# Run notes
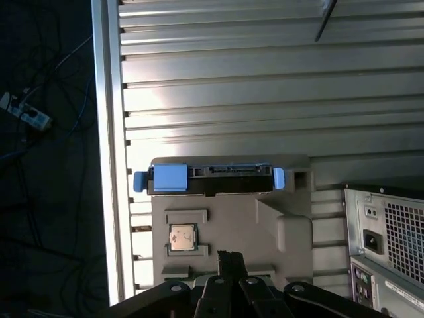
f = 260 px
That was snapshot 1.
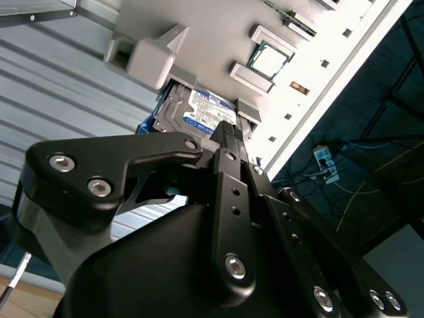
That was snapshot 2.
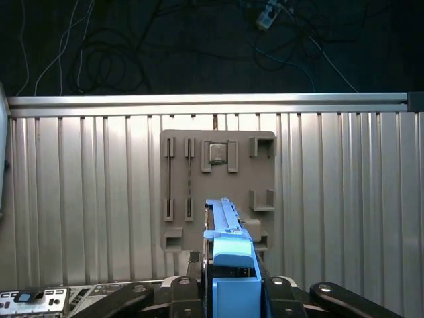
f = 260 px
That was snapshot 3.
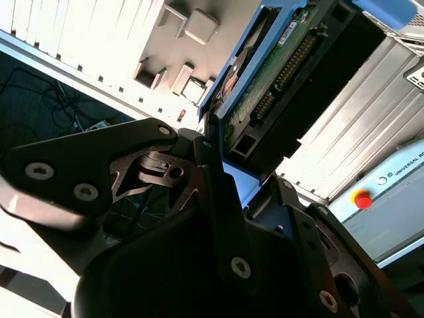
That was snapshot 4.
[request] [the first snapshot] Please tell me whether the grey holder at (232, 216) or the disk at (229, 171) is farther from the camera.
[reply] Looks like the grey holder.
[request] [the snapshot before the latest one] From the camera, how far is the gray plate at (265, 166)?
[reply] About 19.0 in from the camera.
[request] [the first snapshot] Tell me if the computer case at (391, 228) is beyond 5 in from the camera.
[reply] yep
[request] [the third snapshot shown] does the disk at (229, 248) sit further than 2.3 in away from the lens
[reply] yep
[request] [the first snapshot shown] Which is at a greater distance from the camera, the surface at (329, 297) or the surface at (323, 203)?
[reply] I'd go with the surface at (323, 203).
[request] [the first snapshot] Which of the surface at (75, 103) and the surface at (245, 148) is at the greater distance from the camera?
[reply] It would be the surface at (75, 103).
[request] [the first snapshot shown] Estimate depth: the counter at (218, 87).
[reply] The counter at (218, 87) sits about 14.5 in away.
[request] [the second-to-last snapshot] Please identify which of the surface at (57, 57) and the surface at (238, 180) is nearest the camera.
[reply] The surface at (238, 180) is closer.
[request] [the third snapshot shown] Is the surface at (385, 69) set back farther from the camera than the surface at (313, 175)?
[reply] yep
